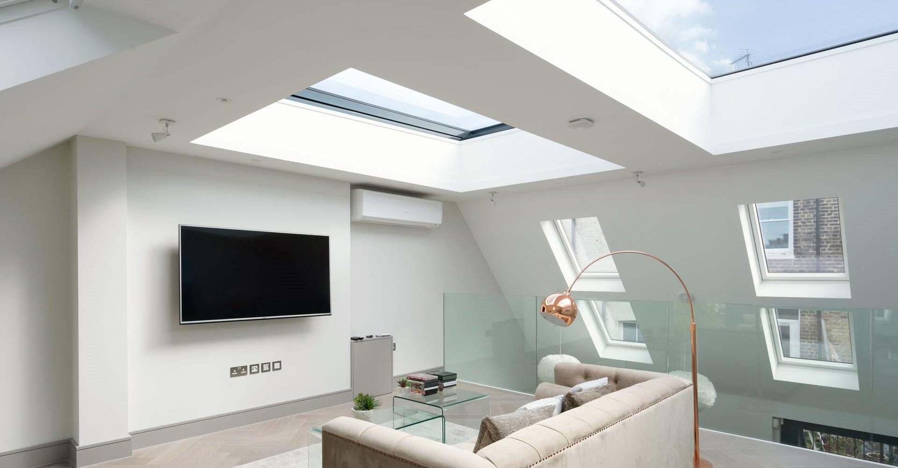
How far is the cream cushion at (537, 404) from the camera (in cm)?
281.4
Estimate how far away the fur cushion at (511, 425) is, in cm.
231.2
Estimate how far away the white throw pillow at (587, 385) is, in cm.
320.7
